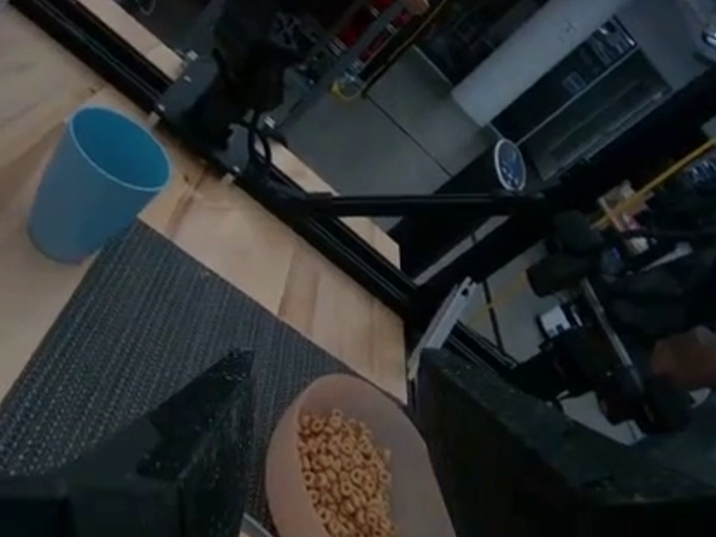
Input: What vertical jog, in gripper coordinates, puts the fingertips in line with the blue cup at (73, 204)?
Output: 0.026 meters down
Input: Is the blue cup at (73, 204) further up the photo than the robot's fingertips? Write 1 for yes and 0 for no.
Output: 1
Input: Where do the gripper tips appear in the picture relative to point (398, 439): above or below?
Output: above
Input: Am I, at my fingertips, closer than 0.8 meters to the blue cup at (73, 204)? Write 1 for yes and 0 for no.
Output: 1
